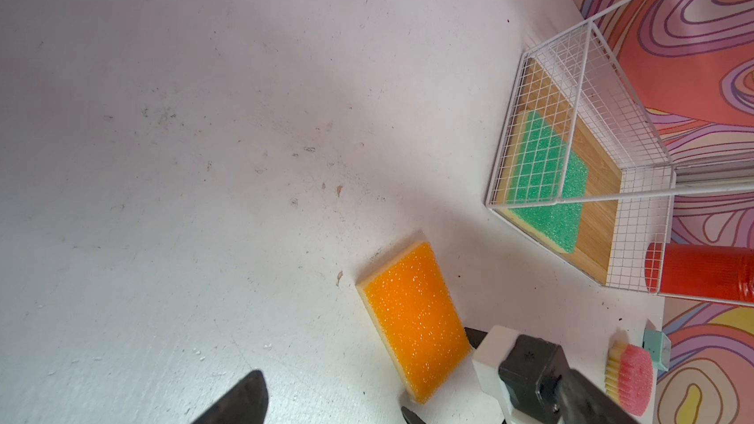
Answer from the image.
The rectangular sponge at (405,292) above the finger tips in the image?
yes
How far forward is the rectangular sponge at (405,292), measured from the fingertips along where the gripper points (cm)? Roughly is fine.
13cm
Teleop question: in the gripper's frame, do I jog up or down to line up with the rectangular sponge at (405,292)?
down
